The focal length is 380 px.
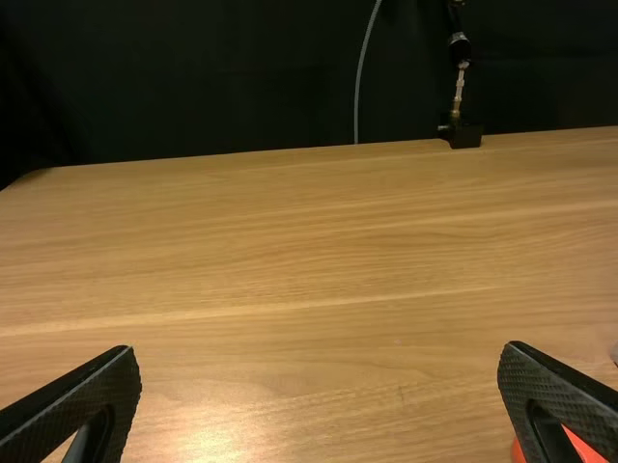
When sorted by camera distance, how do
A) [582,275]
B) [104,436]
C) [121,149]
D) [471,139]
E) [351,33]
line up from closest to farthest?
[104,436] → [582,275] → [471,139] → [351,33] → [121,149]

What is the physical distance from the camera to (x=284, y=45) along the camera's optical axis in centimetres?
60.7

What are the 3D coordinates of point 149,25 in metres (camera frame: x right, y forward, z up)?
(-0.250, 0.573, 0.314)

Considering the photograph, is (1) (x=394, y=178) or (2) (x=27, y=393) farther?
(1) (x=394, y=178)

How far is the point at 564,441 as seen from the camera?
0.205ft

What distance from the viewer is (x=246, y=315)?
303 mm

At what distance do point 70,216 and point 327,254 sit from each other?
0.319 meters

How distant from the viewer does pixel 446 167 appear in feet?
1.698

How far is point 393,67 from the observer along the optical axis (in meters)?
0.637

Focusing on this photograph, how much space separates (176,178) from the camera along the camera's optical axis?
0.524 meters

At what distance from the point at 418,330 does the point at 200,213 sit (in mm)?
280

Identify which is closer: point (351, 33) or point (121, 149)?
point (351, 33)

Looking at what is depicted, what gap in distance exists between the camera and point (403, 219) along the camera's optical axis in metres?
0.413

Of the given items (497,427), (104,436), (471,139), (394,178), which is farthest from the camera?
(471,139)

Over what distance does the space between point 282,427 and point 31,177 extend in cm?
54.8

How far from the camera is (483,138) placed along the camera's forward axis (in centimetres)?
60.2

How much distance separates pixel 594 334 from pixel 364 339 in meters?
0.167

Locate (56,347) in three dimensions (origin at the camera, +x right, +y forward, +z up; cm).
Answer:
(-19.4, 28.3, -9.0)

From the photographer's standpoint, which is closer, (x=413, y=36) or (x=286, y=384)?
(x=286, y=384)

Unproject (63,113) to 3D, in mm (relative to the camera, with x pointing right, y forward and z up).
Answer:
(-420, 630, 196)

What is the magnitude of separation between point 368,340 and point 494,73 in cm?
59.0

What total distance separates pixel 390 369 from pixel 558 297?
0.524 ft

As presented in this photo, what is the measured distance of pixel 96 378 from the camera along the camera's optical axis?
6.9 cm
